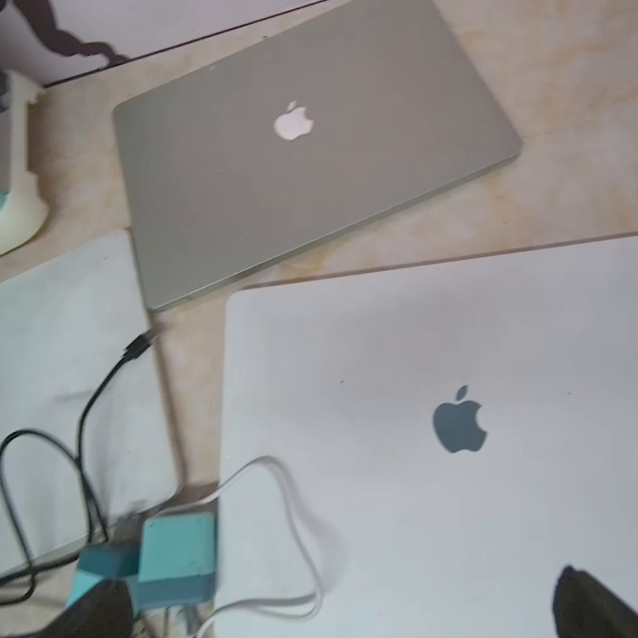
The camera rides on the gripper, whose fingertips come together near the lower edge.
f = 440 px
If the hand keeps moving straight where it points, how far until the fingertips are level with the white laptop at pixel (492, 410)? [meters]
That'd be 0.166 meters.

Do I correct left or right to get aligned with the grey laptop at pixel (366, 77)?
From what I can see, right.

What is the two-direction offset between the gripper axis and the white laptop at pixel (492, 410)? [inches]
It's 3.6 inches to the right and 2.4 inches down.

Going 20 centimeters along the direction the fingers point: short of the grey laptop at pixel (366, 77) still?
Yes

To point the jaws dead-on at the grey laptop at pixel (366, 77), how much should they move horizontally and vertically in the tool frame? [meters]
The in-plane displacement from the gripper axis to the grey laptop at pixel (366, 77) amounts to 0.016 meters to the right and 0.120 meters up.

